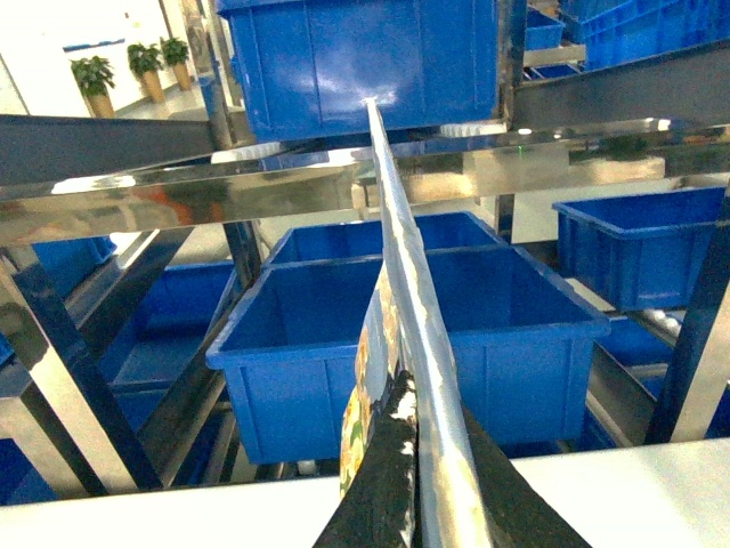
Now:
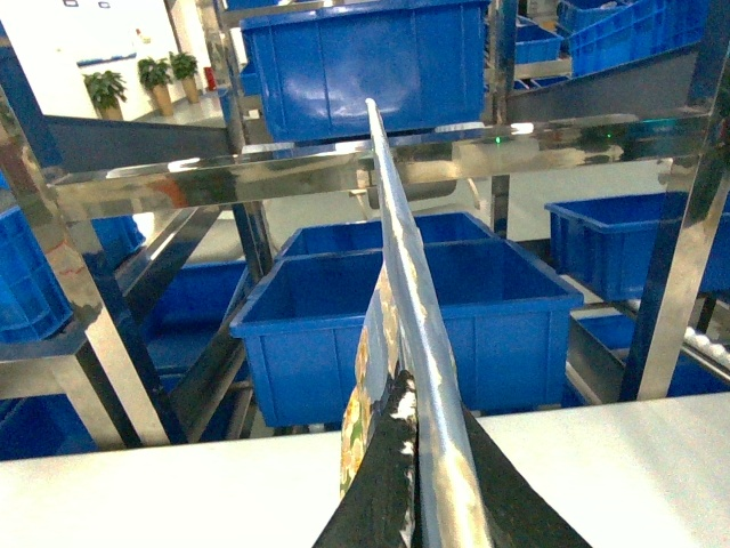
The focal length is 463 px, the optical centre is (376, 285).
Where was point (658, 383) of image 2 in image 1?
[697, 422]
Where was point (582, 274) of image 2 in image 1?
[593, 279]
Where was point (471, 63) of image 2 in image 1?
[483, 51]
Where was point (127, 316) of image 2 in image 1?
[80, 350]
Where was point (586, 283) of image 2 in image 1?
[598, 290]
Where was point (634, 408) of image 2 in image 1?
[668, 451]
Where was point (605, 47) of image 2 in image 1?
[625, 34]
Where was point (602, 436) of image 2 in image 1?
[634, 488]
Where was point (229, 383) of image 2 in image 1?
[210, 408]
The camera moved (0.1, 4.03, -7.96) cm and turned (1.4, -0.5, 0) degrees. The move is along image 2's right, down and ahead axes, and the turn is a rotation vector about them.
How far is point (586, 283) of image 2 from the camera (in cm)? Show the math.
Match in image 1: (598, 290)
Lens distortion: small
Without the rotation = (598, 290) rotated by (-1.4, 0.5, 0) degrees = (603, 301)
Parallax in y = 301 - 283 = 18 px
Pixels from centre = 301 - 285 = 16 px
Depth = (focal length * move down - pixels from centre * move ahead) / parallax = (463 * 4.03 - 16 * (-7.96)) / 18 = (1865.89 - (-127.36)) / 18 = 1993.25 / 18 = 110.7 cm
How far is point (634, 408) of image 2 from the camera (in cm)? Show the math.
Match in image 1: (668, 451)
Lens distortion: small
Without the rotation = (668, 451) rotated by (-1.4, 0.5, 0) degrees = (676, 465)
Parallax in y = 465 - 408 = 57 px
Pixels from centre = 465 - 285 = 180 px
Depth = (focal length * move down - pixels from centre * move ahead) / parallax = (463 * 4.03 - 180 * (-7.96)) / 57 = (1865.89 - (-1432.8)) / 57 = 3298.69 / 57 = 57.9 cm
